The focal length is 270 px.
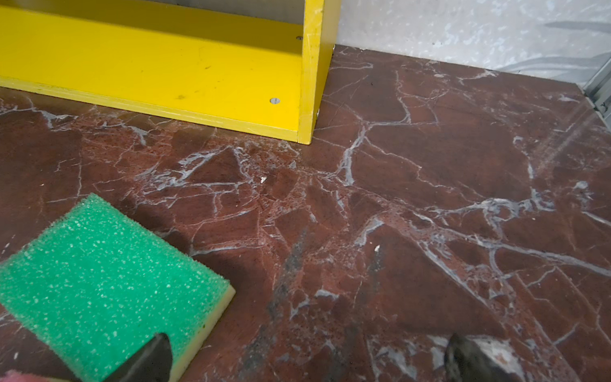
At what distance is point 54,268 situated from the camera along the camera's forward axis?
6.03 inches

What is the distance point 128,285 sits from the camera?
5.91 inches

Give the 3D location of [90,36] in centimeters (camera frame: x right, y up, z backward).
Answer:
(-25.1, 16.8, -31.8)

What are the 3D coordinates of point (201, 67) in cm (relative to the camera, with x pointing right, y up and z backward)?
(-11.2, 12.3, -29.3)

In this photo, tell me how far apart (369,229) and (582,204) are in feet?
0.630

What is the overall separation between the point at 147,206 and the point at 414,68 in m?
0.332

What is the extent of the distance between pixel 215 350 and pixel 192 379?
0.016m

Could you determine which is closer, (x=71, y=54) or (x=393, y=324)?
(x=393, y=324)

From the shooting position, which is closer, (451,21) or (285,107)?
(285,107)

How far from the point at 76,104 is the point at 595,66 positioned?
0.628 m

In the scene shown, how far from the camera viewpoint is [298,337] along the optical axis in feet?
0.522

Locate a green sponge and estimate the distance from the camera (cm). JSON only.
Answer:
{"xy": [102, 281], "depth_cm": 15.1}

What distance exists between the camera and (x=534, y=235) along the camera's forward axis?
0.696 ft

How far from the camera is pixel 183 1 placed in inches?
16.09

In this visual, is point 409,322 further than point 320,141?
No

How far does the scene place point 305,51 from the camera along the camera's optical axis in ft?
0.623

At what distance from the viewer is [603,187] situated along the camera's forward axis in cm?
24.7

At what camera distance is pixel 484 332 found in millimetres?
168
